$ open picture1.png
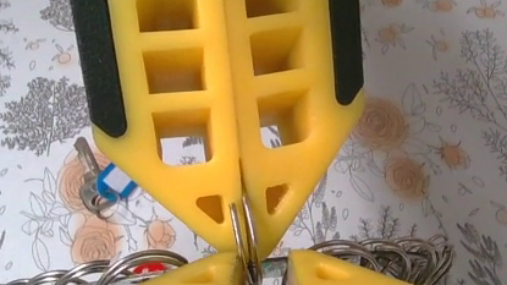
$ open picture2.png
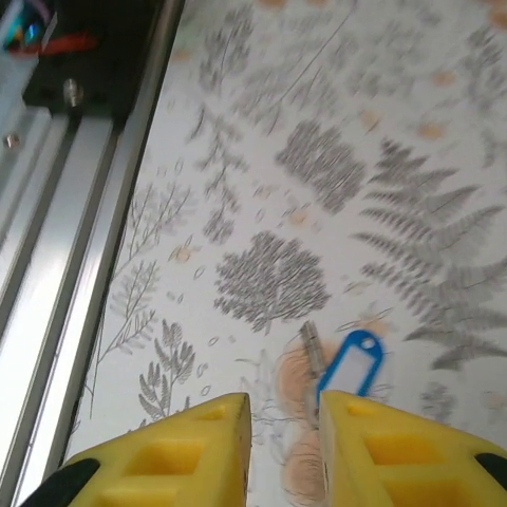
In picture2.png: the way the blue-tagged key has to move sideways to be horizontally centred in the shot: left.
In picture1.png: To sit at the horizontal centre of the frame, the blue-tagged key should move right.
